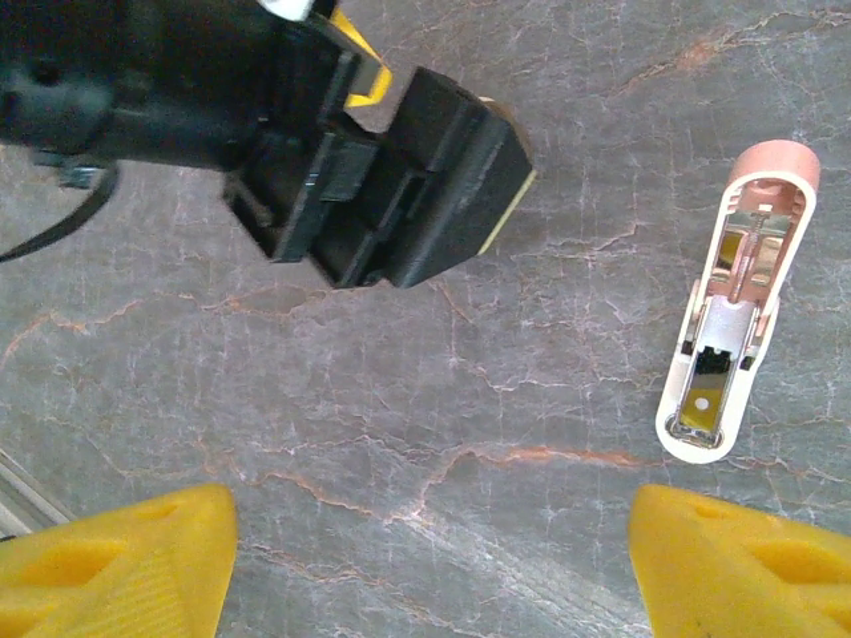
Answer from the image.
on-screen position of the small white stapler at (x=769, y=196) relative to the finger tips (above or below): above
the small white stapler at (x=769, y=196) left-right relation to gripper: right
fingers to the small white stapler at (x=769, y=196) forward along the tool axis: 73 mm
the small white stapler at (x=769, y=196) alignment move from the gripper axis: 92 mm to the right, 40 mm up
